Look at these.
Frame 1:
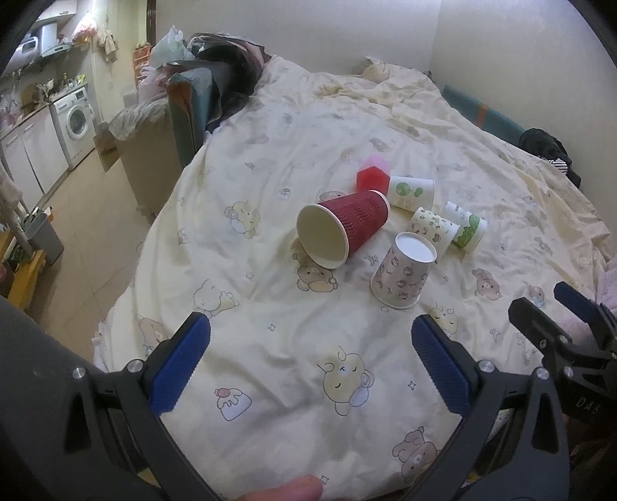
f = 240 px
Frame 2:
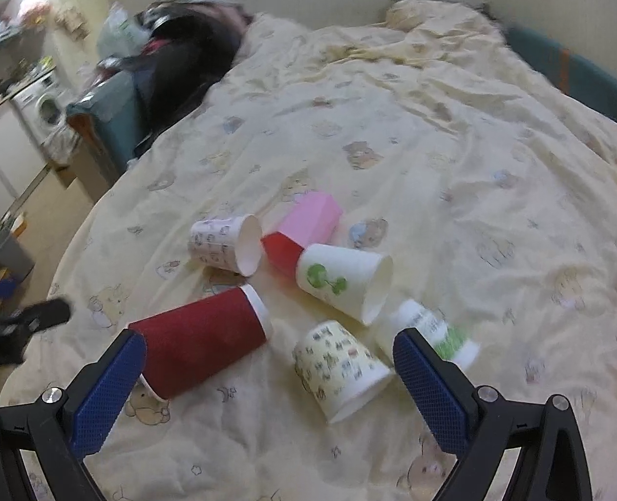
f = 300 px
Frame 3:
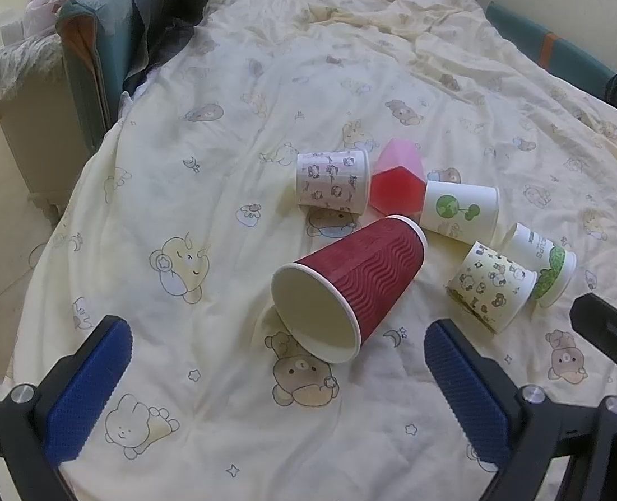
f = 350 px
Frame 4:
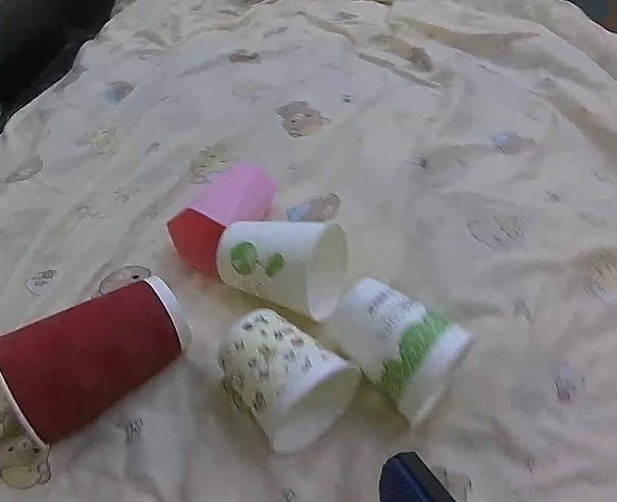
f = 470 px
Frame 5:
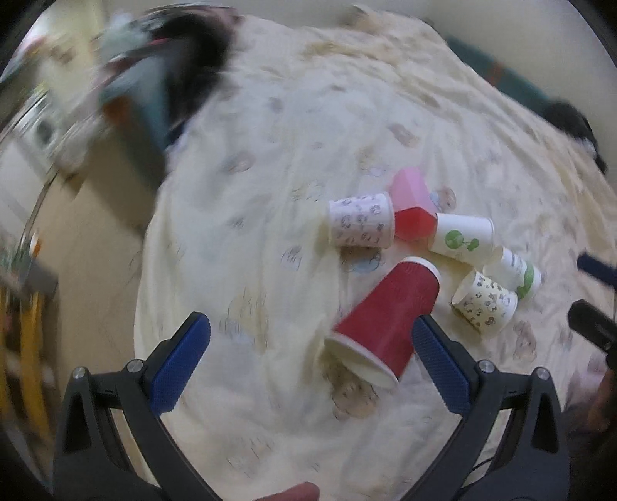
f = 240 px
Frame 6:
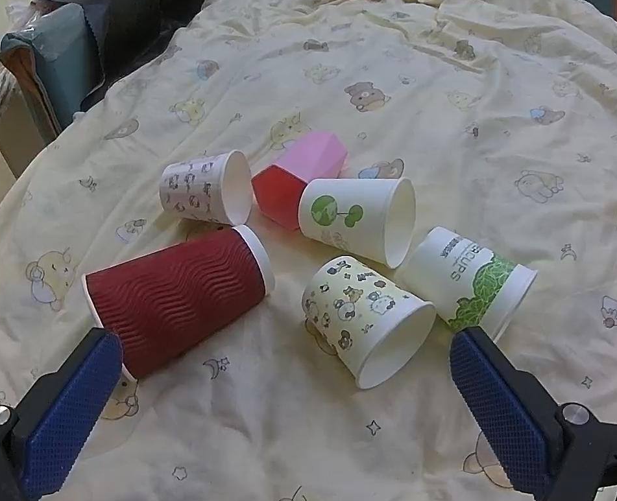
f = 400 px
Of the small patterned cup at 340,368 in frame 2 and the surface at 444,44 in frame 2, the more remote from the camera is the surface at 444,44 in frame 2.
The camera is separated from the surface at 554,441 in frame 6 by 6 centimeters.
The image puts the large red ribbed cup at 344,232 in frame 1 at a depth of 26 centimeters.
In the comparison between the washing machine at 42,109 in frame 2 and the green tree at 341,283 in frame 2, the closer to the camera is the green tree.
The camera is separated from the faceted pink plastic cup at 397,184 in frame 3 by 36 centimeters.
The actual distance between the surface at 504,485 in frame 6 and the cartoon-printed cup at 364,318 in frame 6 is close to 15 centimeters.
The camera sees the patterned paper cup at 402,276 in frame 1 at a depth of 25 centimeters.
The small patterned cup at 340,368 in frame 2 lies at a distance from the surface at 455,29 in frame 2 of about 124 centimeters.
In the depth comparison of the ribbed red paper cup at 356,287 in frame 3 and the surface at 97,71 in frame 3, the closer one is the ribbed red paper cup at 356,287 in frame 3.
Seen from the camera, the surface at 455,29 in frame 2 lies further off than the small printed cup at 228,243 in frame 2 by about 51 centimeters.
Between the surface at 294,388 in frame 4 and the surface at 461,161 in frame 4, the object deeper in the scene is the surface at 461,161 in frame 4.
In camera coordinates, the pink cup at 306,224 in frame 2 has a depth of 33 centimeters.
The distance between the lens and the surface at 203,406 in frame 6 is 26 centimeters.
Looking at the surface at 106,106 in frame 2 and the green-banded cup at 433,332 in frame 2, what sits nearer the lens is the green-banded cup at 433,332 in frame 2.
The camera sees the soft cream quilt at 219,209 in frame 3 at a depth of 34 centimeters.
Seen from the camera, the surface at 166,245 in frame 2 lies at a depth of 38 centimeters.
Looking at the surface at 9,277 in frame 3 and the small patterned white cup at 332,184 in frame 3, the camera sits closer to the small patterned white cup at 332,184 in frame 3.
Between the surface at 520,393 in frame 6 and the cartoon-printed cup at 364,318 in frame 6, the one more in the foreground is the surface at 520,393 in frame 6.
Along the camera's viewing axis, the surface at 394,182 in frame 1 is 38 centimeters out.
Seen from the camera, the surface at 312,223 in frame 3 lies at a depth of 36 centimeters.
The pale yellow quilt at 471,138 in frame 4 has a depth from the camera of 51 centimeters.
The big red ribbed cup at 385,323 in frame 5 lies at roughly 19 centimeters from the camera.
